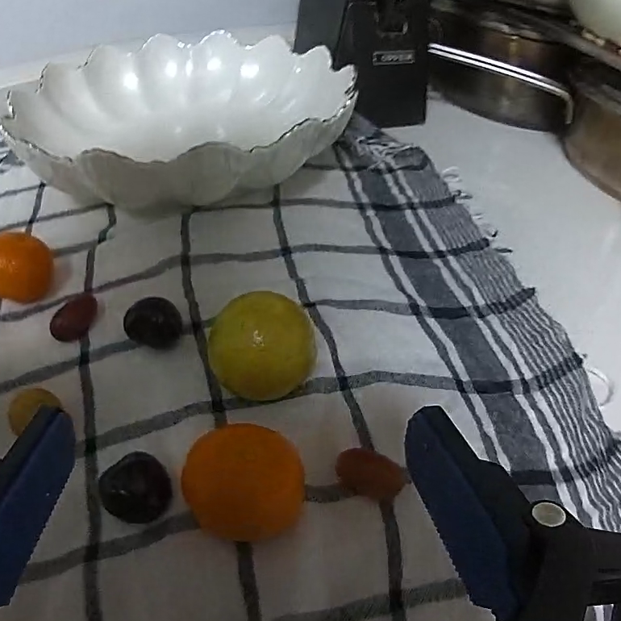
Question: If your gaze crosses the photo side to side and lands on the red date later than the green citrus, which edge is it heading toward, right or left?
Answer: left

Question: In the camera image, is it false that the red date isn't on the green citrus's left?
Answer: yes

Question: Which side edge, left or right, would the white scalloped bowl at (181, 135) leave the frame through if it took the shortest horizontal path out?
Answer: left

